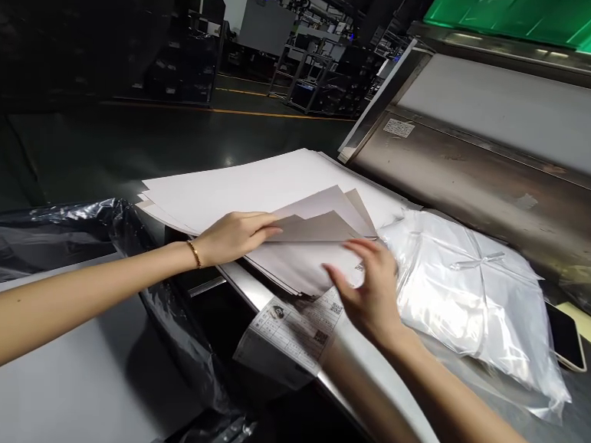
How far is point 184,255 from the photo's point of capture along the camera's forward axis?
229 mm

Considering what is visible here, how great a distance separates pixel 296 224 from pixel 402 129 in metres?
0.526

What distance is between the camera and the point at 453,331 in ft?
1.149

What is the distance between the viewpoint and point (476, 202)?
60.7cm

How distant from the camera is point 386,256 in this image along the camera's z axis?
0.869 feet

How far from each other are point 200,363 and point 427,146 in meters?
0.728

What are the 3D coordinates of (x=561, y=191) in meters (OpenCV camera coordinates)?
(0.542, -0.084, 0.520)

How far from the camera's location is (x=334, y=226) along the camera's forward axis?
300 mm

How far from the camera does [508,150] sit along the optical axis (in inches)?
20.42

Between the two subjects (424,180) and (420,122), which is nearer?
(420,122)

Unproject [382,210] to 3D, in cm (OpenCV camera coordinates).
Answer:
(19.6, -3.6, 56.1)

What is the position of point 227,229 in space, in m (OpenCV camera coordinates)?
(-0.069, 0.009, 0.242)

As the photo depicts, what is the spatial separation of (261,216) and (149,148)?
197.5cm

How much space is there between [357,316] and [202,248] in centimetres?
16.9

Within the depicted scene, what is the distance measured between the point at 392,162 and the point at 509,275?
41.7 centimetres

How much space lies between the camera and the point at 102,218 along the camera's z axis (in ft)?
1.587

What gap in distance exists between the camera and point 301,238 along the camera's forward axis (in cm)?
30.3

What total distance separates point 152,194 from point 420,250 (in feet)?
1.478

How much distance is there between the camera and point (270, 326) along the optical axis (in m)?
0.294
